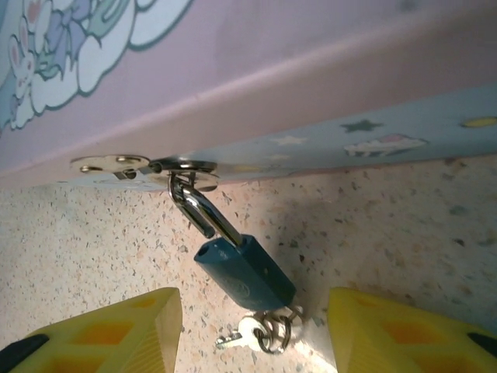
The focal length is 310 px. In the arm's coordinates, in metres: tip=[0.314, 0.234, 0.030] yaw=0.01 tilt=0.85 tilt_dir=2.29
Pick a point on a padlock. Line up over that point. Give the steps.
Padlock: at (245, 272)
Going straight down, the gripper lands at: (254, 302)
Gap right in the picture ≈ 0.002 m
Gap up in the picture ≈ 0.010 m
Picture right, in the arm's axes = (cos(yaw), sin(yaw)) = (cos(0.01), sin(0.01)) = (1.000, 0.010)
Picture up, in the arm's axes = (-sin(yaw), cos(yaw)) = (-0.010, 1.000)
Move = gap right × picture right + gap up × picture up = 0.002 × (1.000, 0.010) + 0.010 × (-0.010, 1.000) = (0.002, 0.010) m
New position = tip + move = (0.314, 0.234) + (0.002, 0.010) = (0.316, 0.244) m
Length of the move = √(0.002² + 0.010²) = 0.010 m
Lined up before the move (within 0.02 m)? 0.010 < 0.02, so yes
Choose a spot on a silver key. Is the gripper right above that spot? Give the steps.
Silver key: at (242, 337)
Going straight down, the gripper lands at: (254, 302)
Gap right in the picture ≈ -0.018 m
Gap up in the picture ≈ -0.019 m
Picture right, in the arm's axes = (cos(yaw), sin(yaw)) = (cos(0.01), sin(0.01)) = (1.000, 0.010)
Picture up, in the arm's axes = (-sin(yaw), cos(yaw)) = (-0.010, 1.000)
Move = gap right × picture right + gap up × picture up = -0.018 × (1.000, 0.010) + (-0.019) × (-0.010, 1.000) = (-0.018, -0.019) m
New position = tip + move = (0.314, 0.234) + (-0.018, -0.019) = (0.296, 0.215) m
Length of the move = √((-0.018)² + (-0.019)²) = 0.026 m
Lined up (within 0.02 m)? 0.026 ≥ 0.02, so no
